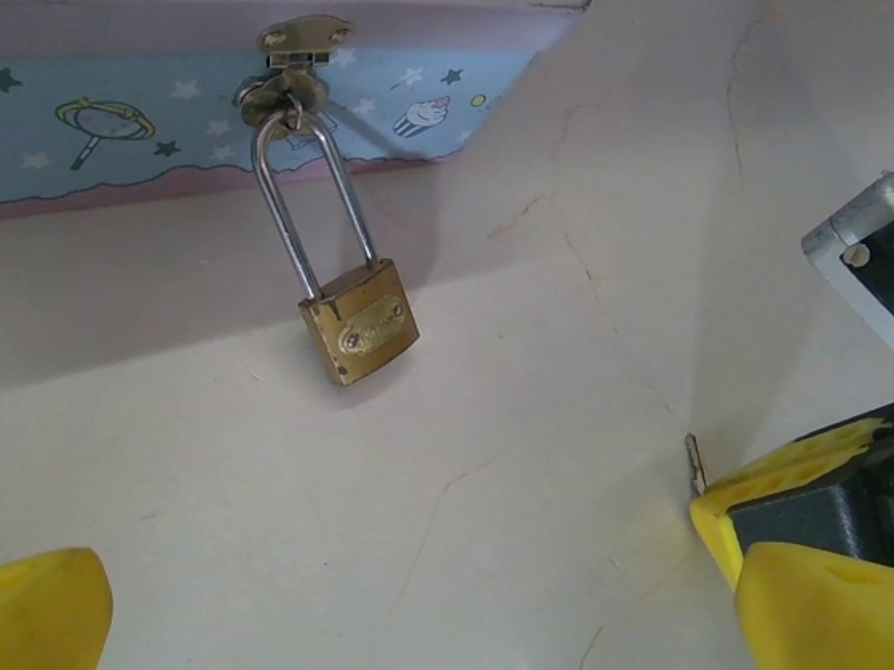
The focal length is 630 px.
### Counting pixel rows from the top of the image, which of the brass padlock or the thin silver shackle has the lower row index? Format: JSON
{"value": "the thin silver shackle"}

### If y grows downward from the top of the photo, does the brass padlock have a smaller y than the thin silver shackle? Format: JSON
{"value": "no"}

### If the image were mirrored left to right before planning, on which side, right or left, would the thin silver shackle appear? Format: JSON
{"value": "right"}

